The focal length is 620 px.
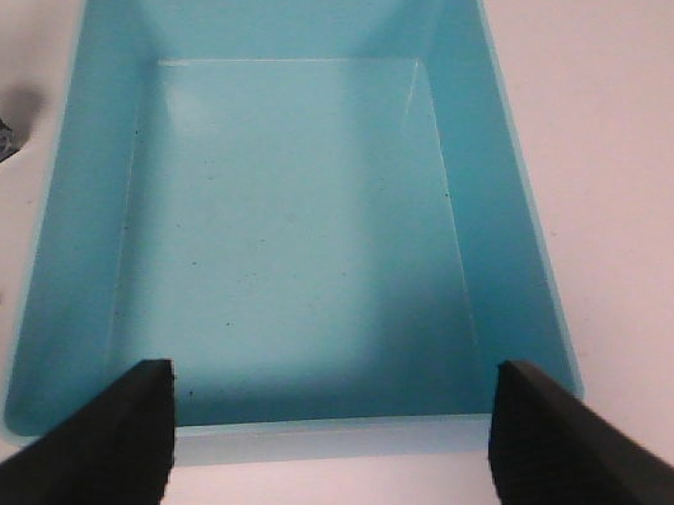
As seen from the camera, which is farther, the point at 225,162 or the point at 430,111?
the point at 430,111

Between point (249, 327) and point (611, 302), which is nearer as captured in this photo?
point (249, 327)

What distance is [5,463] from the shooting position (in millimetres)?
77

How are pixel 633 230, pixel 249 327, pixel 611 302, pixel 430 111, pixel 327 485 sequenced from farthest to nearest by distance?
pixel 430 111 → pixel 633 230 → pixel 611 302 → pixel 249 327 → pixel 327 485

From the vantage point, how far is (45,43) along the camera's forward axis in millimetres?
480

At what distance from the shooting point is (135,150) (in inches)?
16.97

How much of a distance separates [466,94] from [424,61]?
10.0 centimetres

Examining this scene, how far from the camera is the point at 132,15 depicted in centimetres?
43.7

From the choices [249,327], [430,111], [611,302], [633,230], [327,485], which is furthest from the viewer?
[430,111]

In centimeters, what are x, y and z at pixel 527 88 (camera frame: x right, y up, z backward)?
(14.8, 12.7, -49.1)

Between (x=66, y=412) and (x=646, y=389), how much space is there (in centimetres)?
32.5

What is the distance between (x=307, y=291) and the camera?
0.386m

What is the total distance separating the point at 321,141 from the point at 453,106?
0.309 feet

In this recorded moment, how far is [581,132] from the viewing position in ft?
1.552

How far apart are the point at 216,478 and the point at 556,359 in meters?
0.187

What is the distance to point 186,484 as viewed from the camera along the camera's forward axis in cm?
33.3

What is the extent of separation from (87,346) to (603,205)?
1.138ft

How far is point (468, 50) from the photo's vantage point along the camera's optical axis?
392 millimetres

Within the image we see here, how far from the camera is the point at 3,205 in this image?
409 millimetres

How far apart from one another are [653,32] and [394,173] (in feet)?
0.909

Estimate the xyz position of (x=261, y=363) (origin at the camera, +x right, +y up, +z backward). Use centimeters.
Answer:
(-4.4, -6.4, -36.3)

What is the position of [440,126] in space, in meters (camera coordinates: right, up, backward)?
(0.074, 0.090, -0.448)
